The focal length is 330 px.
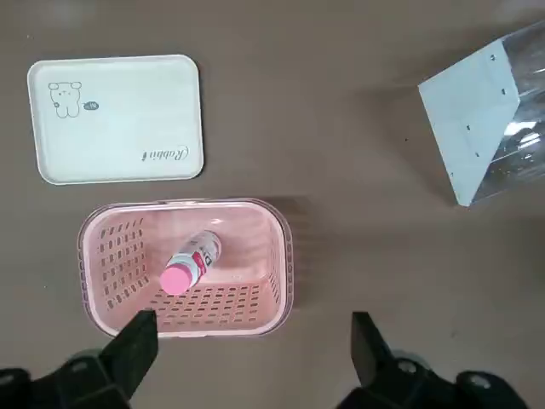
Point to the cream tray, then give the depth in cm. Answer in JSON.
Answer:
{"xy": [115, 118], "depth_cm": 60.3}

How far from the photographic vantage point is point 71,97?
0.60m

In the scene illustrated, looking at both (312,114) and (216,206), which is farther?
(312,114)

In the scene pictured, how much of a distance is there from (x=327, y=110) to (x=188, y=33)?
11.22 inches

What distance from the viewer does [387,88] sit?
60.0 cm

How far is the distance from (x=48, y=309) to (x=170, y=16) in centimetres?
60.7

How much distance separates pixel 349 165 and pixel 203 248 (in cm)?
30.4

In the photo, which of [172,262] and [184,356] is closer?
[172,262]

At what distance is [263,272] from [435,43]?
52.5 centimetres

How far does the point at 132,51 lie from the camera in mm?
592

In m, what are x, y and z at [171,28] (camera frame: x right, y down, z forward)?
(-0.184, -0.324, 0.588)

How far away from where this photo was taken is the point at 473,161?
0.52 m

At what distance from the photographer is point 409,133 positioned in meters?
0.61

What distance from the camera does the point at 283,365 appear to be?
26.06 inches

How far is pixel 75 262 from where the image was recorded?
2.092 ft

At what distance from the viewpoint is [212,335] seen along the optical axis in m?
0.48

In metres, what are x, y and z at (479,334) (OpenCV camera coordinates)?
(0.410, 0.250, 0.654)
